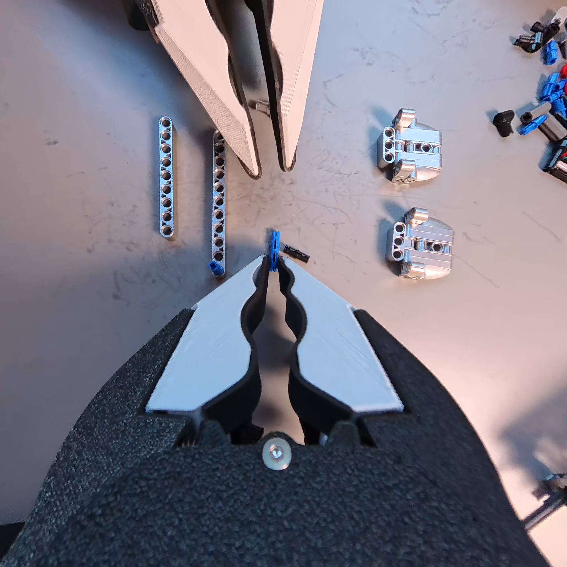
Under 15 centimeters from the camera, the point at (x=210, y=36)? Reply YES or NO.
YES.
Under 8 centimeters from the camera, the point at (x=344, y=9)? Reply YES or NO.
NO.
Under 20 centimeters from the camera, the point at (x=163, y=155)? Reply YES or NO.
YES.
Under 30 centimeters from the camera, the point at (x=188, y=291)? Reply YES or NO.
YES.
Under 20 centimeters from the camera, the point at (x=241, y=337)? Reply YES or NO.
YES.
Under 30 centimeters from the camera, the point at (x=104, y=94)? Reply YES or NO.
YES.
